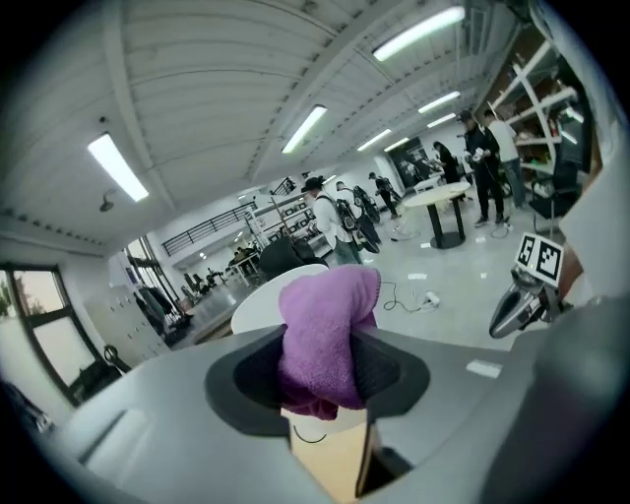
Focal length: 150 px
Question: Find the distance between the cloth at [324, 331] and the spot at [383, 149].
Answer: 596 centimetres.

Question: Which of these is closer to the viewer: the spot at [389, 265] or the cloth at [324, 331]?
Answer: The cloth at [324, 331].

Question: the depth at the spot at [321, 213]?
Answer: 158 centimetres.

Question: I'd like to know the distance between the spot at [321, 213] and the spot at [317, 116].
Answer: 160 centimetres.

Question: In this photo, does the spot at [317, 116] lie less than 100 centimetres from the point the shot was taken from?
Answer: No.

